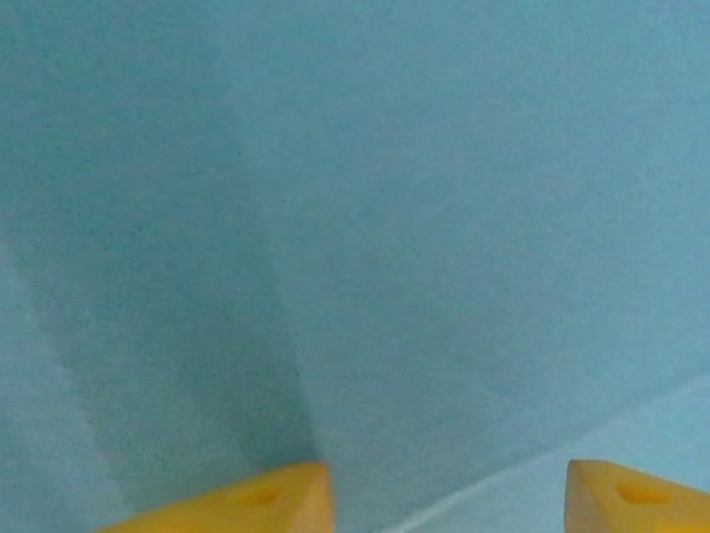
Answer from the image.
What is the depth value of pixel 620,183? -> Approximately 0.119m.
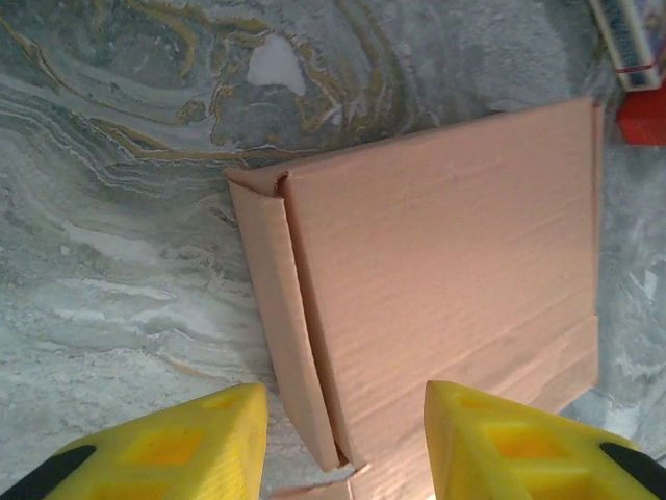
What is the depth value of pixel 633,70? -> Approximately 0.235m.
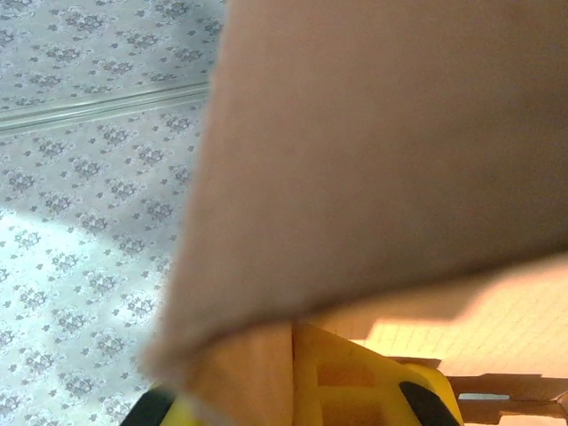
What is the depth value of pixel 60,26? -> Approximately 0.512m.
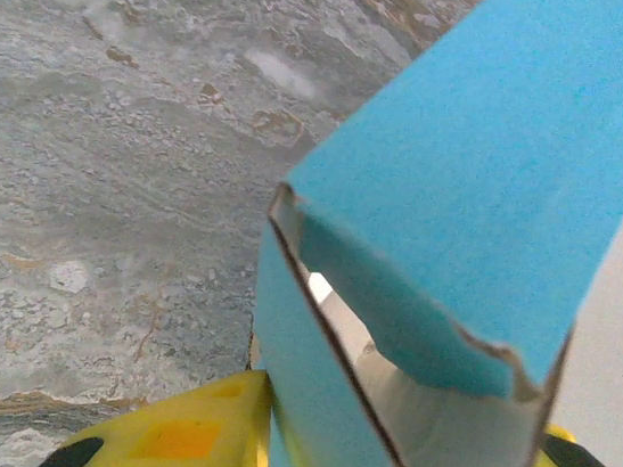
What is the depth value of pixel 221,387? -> Approximately 0.081m.
